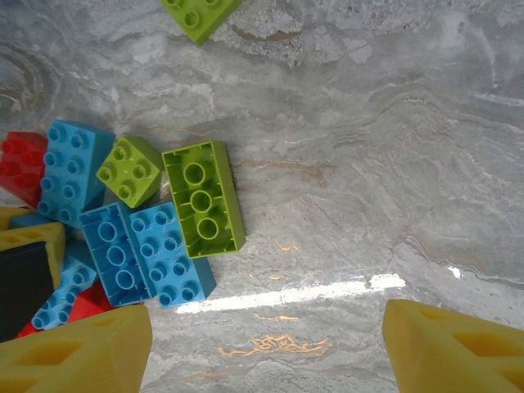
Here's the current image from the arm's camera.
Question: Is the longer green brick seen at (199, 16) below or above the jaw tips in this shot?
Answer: Above

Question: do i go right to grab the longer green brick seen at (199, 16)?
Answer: No

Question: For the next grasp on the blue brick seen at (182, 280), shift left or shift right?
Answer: Left

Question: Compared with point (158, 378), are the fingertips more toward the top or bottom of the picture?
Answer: Top

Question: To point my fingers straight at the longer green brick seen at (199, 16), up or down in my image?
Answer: Up

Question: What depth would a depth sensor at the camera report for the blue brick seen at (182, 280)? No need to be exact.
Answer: 0.19 m

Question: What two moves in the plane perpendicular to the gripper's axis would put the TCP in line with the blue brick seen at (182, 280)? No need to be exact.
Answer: 0.05 m to the left and 0.06 m down

